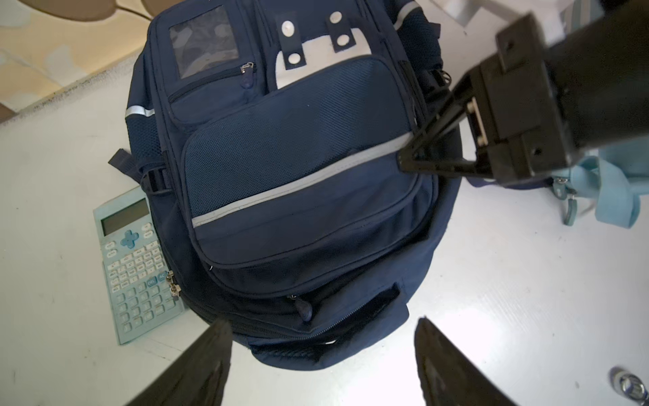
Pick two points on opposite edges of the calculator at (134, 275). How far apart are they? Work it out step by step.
Real span ≈ 16.9 cm
Edges: (109, 201), (152, 328)
Span in the image = sqrt((152 - 109)^2 + (328 - 201)^2) = 134 px
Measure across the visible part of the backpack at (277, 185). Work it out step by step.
Real span ≈ 32.4 cm
Edges: (140, 185), (459, 185)
Span in the image = 459 - 140 = 319 px
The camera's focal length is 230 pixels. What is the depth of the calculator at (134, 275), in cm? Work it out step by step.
Distance = focal length * real span / span in the image = 230 * 16.9 / 134 = 29.0 cm
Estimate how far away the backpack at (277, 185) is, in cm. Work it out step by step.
Distance = focal length * real span / span in the image = 230 * 32.4 / 319 = 23.4 cm
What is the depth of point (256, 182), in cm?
20.8
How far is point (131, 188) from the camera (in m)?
0.307
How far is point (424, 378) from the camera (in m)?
0.086
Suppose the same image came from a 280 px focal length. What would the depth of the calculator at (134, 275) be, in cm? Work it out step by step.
Distance = focal length * real span / span in the image = 280 * 16.9 / 134 = 35.3 cm
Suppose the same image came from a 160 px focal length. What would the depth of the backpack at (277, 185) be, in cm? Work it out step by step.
Distance = focal length * real span / span in the image = 160 * 32.4 / 319 = 16.3 cm
